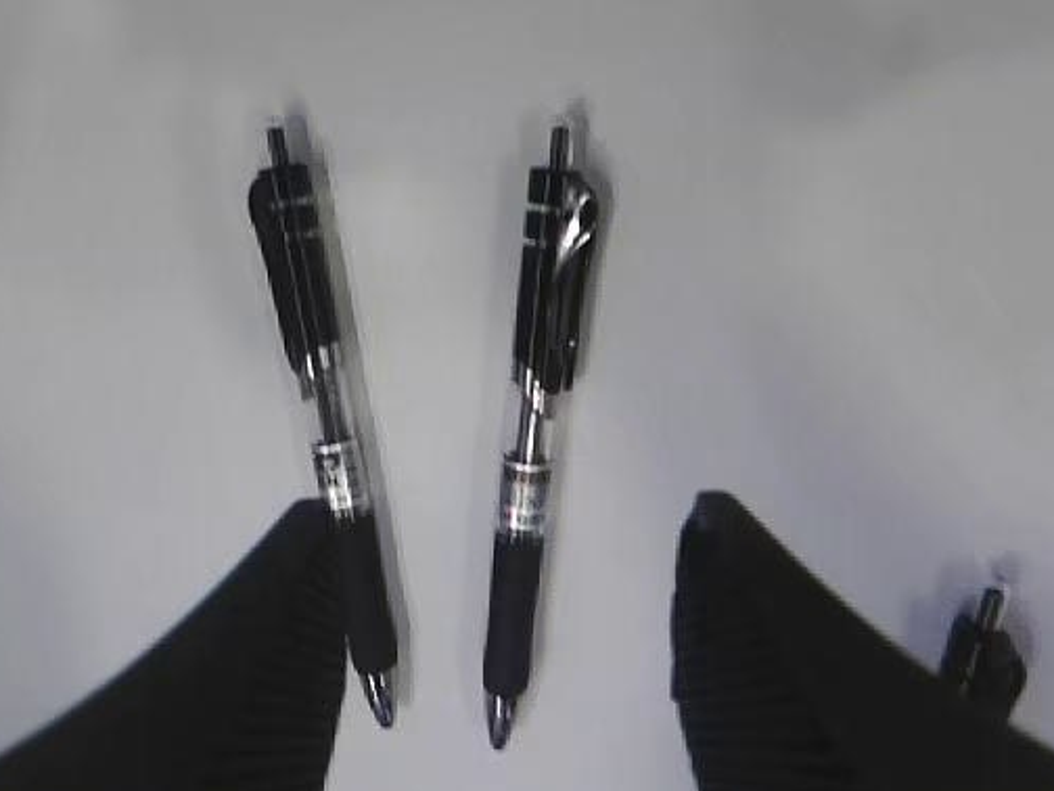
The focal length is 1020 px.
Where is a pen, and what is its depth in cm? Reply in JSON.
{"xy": [285, 214], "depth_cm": 23.8}
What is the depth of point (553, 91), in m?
0.225
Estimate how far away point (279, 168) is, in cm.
23.7
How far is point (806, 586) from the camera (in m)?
0.094
